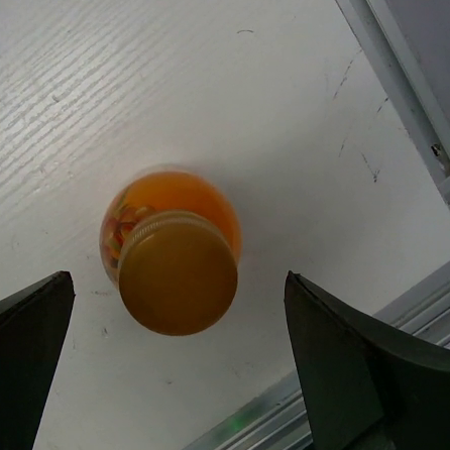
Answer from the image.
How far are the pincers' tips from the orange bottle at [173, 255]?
The distance separating the orange bottle at [173, 255] from the fingertips is 0.6in.
